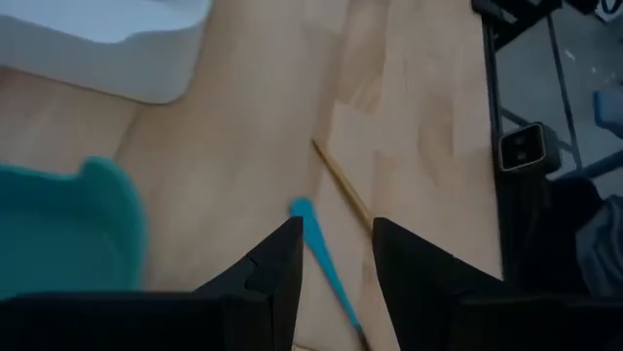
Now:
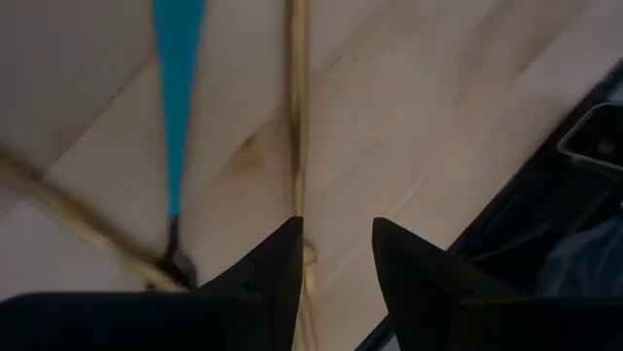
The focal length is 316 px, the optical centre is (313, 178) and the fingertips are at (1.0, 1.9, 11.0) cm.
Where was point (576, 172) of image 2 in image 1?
[523, 175]
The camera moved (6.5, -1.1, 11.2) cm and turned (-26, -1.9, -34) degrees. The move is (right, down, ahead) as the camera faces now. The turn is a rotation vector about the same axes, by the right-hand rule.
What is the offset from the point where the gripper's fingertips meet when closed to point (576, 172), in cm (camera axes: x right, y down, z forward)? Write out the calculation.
Same point in image 1: (523, 175)
Lens distortion: small
With the camera's turn undone = (523, 175) rotated by (26, 1.9, 34) degrees = (548, 163)
Shift in x = 548 − 576 = -28 px
Pixels from centre = 548 − 313 = 235 px
Depth = (focal length × move right − pixels from centre × move ahead) ÷ shift = (316 × 6.5 − 235 × 11.2) ÷ (-28) = (2054 − 2632) ÷ (-28) = -578 ÷ (-28) = 20.6 cm
Right of the camera ≈ 17.4 cm
Down from the camera ≈ -0.4 cm
Offset = (right, down, depth) − fingertips = (17.4, -0.4, 20.6) − (1.0, 1.9, 11.0) = (16.4, -2.3, 9.6) cm
Would the fingertips close on that exact spot? no
